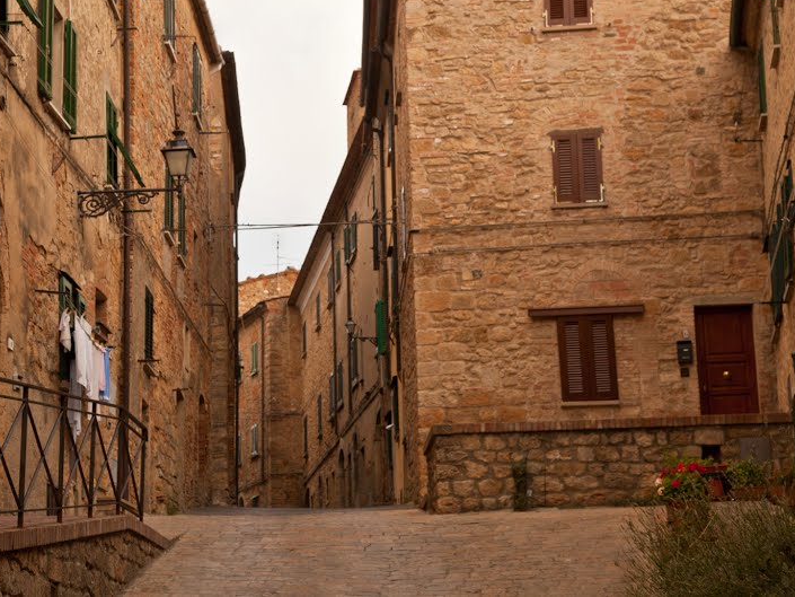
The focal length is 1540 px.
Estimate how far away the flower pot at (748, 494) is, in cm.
1310.2
